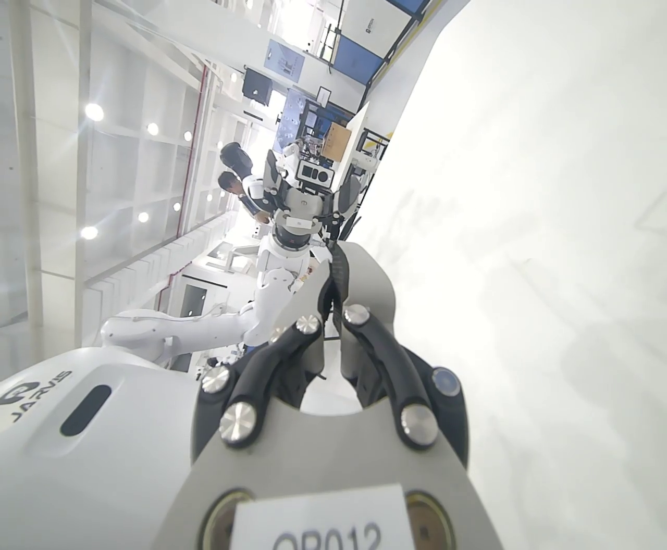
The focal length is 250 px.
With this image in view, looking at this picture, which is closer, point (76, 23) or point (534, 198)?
point (534, 198)

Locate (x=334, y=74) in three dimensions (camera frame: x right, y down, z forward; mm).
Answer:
(-36, -3247, 4026)

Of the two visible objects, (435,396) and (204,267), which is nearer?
(435,396)

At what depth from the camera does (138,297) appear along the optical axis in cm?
440.2

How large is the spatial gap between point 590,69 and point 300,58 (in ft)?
16.238

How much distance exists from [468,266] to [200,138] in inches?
241.48

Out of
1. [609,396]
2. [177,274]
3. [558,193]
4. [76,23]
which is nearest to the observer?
[609,396]

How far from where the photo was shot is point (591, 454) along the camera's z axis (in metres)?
0.125

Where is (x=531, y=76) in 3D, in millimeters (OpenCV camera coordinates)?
(207, -199, 251)

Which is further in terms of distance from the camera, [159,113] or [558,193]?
[159,113]

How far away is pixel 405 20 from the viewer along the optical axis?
9.879 ft

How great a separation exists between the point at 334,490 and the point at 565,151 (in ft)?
0.900

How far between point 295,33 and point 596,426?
6.204 m

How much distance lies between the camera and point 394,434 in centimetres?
5.8

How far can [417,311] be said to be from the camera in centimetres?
30.6

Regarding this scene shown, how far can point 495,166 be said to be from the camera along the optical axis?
0.259m

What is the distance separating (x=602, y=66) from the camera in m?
0.184

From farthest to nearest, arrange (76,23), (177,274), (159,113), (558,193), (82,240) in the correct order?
(177,274)
(159,113)
(82,240)
(76,23)
(558,193)

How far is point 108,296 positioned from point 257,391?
539.9 centimetres

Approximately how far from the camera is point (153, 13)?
3317mm

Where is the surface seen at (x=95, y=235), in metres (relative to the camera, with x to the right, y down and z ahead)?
(-3.748, -0.427, 3.585)

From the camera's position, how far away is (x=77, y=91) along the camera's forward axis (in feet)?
8.760

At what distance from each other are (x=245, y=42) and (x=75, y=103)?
2504 millimetres
